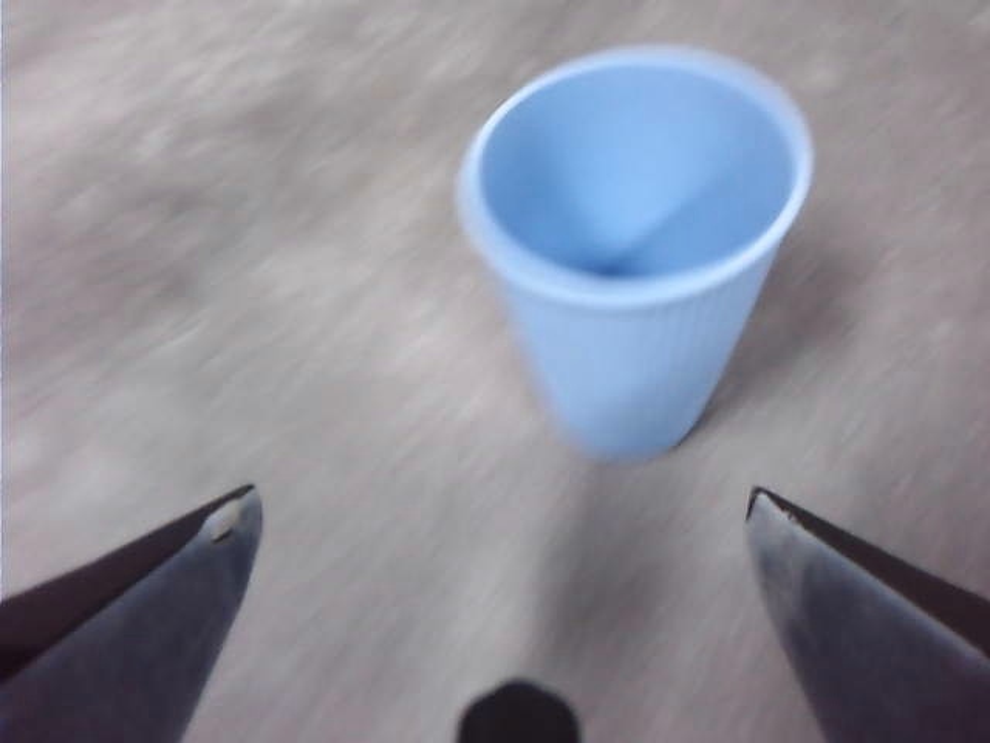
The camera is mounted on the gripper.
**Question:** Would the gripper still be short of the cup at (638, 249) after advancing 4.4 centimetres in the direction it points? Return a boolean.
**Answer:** true

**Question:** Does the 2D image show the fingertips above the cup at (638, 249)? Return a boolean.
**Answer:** False.

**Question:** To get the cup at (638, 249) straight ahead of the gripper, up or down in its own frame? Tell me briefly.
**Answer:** Move the gripper up.

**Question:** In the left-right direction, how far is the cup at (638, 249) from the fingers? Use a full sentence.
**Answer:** In the left-right direction, the cup at (638, 249) is displaced from the claw by 0.042 metres to the right.

